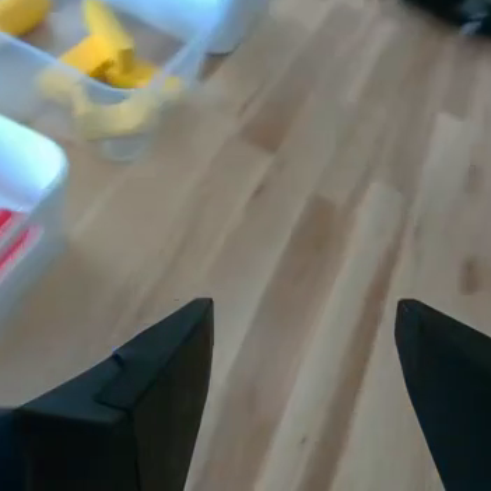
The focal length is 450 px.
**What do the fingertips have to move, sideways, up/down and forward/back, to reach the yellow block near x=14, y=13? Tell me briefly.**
227 millimeters left, 109 millimeters up and 322 millimeters forward to reach the yellow block near x=14, y=13.

